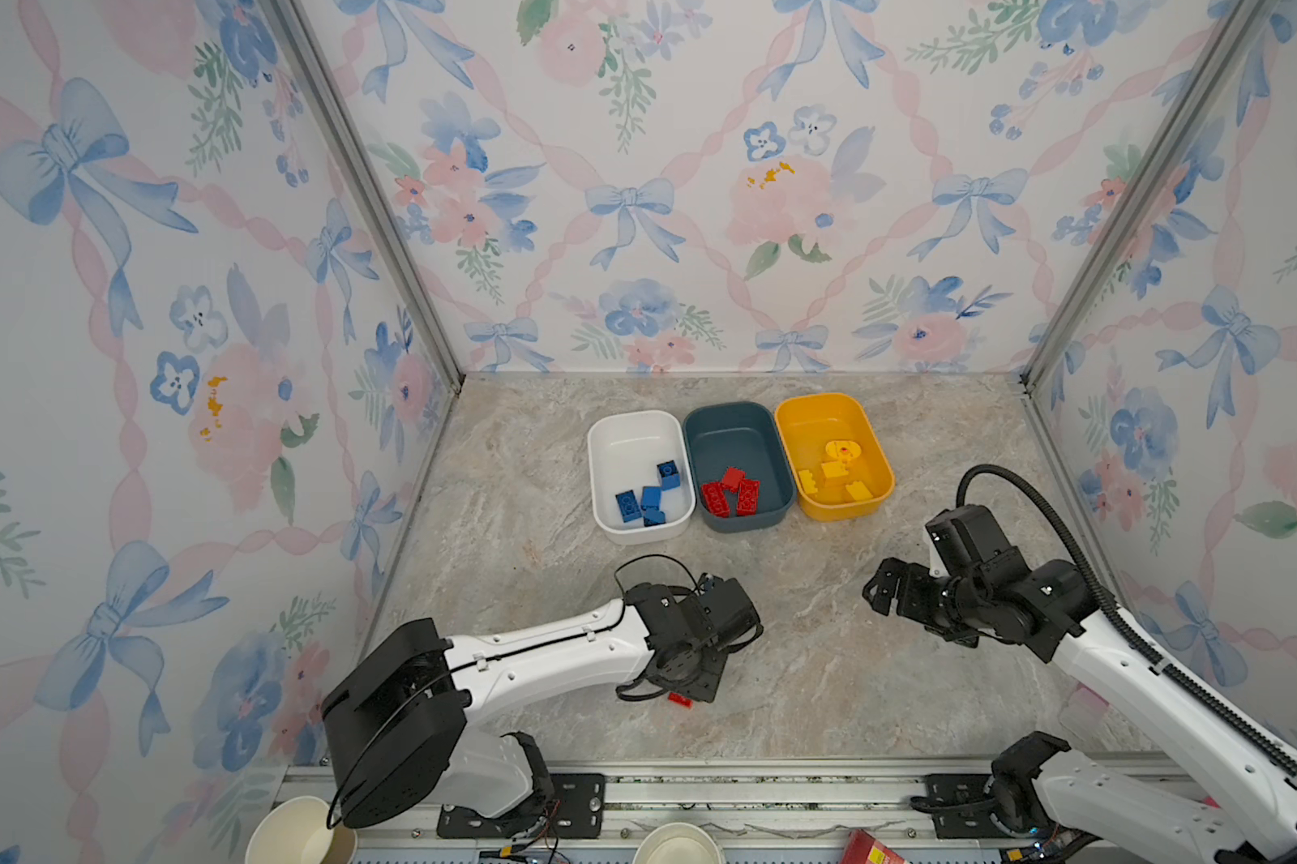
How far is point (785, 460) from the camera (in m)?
1.020
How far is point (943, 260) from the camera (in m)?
1.063
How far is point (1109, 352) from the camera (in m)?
1.048
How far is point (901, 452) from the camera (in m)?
1.117
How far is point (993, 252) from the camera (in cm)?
105.4
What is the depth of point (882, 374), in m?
1.249
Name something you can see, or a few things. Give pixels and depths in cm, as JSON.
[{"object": "yellow lego duck piece", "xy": [840, 454], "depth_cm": 107.0}, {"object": "yellow plastic container", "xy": [839, 466], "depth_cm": 105.2}]
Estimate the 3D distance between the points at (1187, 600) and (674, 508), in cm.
76.9
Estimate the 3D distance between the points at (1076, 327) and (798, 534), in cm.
66.8
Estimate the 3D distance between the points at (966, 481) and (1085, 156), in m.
0.599
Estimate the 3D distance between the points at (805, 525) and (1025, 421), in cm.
51.1
